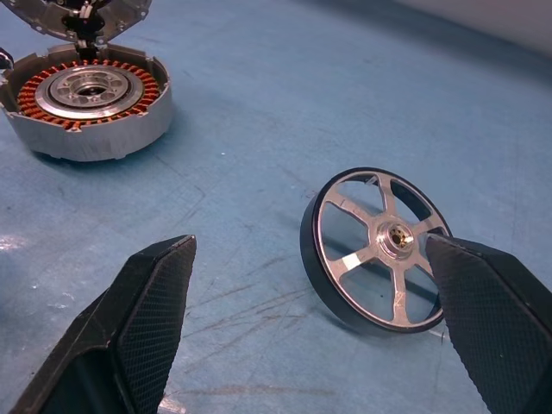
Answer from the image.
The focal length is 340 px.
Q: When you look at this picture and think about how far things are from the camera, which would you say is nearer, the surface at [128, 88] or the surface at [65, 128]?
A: surface at [65, 128]
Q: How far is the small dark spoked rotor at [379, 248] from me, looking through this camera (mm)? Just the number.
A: 168
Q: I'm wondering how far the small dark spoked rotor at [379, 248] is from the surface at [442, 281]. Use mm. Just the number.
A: 72
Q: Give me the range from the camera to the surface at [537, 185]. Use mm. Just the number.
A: 285
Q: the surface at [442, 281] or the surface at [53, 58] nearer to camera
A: surface at [442, 281]
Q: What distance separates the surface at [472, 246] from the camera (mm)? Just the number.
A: 87
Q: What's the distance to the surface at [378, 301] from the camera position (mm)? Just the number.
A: 191
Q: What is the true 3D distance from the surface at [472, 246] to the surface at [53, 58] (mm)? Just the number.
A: 268
